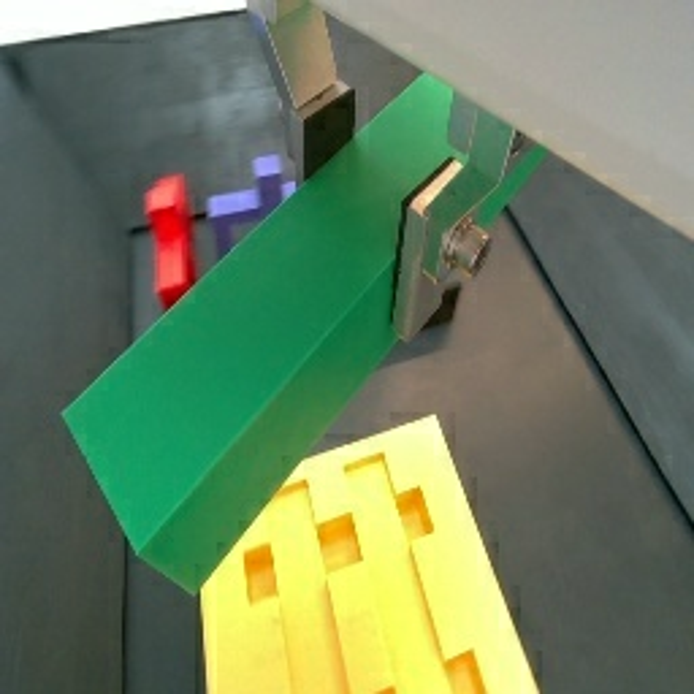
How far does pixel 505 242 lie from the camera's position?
0.60m

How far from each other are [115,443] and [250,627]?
0.870 feet

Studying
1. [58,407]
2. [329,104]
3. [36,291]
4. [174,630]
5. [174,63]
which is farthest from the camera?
[174,63]

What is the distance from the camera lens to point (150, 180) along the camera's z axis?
59.5cm

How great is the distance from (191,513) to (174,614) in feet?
1.10

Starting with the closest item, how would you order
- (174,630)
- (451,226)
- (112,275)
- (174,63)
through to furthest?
(451,226)
(174,630)
(112,275)
(174,63)

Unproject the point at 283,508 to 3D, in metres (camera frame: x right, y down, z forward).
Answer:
(-0.049, 0.104, 0.373)

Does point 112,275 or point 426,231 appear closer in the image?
point 426,231

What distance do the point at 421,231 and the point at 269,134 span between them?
1.852 feet

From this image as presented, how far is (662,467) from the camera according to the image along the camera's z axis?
17.09 inches

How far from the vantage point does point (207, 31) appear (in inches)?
22.90

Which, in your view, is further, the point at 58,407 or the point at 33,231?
the point at 33,231

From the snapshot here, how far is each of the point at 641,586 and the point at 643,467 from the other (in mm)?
99

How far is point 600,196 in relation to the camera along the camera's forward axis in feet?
1.77

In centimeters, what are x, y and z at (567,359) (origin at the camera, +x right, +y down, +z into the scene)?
(27.4, 0.8, 50.5)

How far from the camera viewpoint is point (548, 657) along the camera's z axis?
36.0 centimetres

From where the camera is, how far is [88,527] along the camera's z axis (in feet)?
1.23

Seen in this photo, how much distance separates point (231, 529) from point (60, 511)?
33.3 cm

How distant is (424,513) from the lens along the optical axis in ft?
1.23

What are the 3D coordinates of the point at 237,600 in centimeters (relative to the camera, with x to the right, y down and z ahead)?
(-7.9, 14.6, 32.9)

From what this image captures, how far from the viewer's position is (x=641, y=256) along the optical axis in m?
0.49

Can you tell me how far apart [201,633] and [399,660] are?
17.2 centimetres

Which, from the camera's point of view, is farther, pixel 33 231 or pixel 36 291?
pixel 33 231
